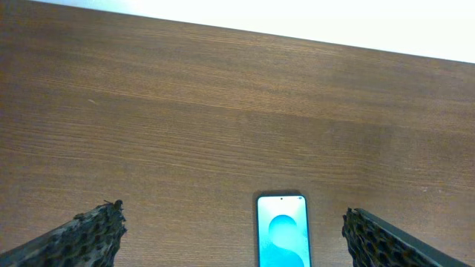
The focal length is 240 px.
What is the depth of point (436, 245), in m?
0.373
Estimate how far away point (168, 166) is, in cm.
36.0
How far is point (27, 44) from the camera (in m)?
0.382
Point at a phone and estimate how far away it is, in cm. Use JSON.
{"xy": [280, 208], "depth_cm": 35.3}
